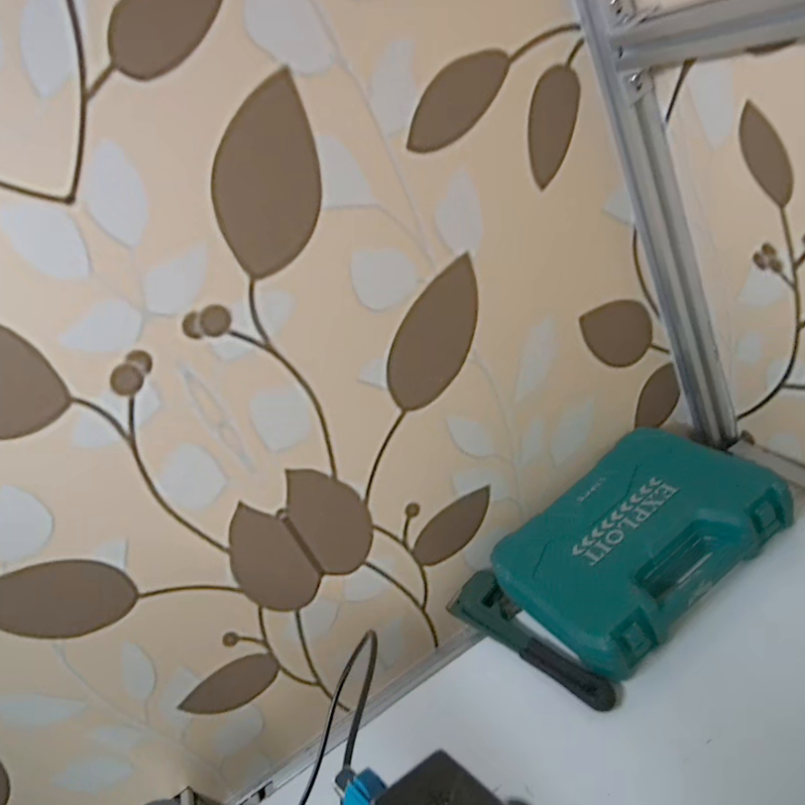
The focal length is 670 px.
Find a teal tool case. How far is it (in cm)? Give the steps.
Pixel: (672, 512)
Edges: (544, 627), (728, 454)
Apparent size = √((728 − 544)² + (627 − 454)²) = 253 px
True size ≈ 24.3 cm
Distance from the camera = focal length × true size ÷ apparent size = 670 × 24.3 ÷ 253 = 64.4 cm
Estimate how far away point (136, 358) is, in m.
0.576
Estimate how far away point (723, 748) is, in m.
0.509
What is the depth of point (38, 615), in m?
0.636
